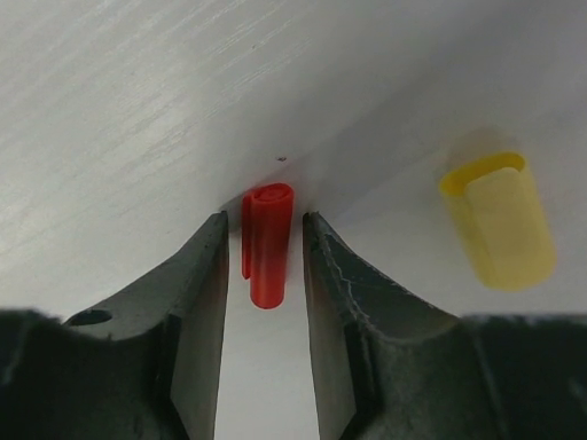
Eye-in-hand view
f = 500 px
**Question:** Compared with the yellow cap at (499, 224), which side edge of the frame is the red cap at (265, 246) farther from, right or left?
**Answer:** Right

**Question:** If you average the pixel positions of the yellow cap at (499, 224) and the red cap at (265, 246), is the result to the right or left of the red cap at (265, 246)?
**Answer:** Right

